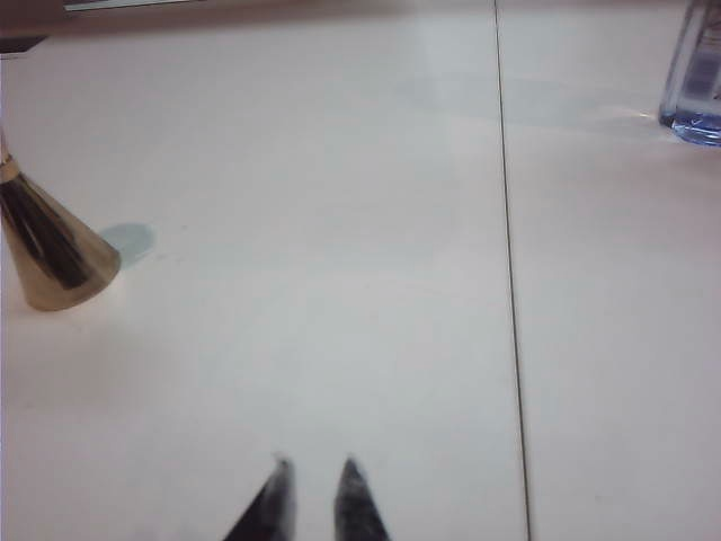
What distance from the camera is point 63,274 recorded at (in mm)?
265

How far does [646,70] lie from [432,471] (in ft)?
1.149

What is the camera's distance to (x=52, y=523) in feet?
0.623

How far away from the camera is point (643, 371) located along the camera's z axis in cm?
20.5

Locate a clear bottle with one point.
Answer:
[697,79]

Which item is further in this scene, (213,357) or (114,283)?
(114,283)

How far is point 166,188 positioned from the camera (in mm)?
346

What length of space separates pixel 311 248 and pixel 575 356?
14.5 centimetres

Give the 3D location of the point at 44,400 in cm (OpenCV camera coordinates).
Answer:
(-14.5, 5.9, 23.1)

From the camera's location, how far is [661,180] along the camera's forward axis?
0.289m

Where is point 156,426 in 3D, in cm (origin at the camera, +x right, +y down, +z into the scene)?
(-8.8, 6.6, 21.4)

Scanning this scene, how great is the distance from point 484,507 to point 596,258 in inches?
5.36

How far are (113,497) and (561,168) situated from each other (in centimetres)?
28.3

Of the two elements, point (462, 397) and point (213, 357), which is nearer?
point (462, 397)

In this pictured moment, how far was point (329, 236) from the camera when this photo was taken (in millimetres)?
290

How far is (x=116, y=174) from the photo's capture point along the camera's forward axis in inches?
14.46

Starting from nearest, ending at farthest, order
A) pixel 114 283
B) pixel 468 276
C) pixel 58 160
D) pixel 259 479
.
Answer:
pixel 259 479, pixel 468 276, pixel 114 283, pixel 58 160

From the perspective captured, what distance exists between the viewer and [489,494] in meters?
0.178
